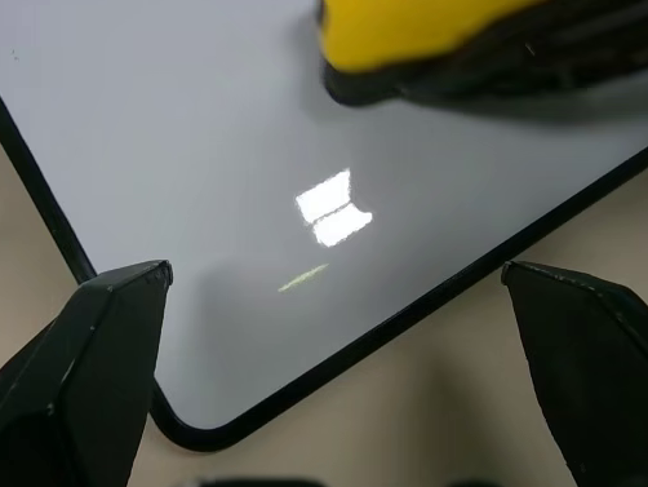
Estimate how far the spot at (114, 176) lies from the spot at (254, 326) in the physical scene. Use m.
0.053
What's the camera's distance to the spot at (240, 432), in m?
0.120
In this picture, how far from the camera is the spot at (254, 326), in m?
0.125
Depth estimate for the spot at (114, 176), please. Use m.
0.129
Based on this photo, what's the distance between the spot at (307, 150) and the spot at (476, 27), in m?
0.053
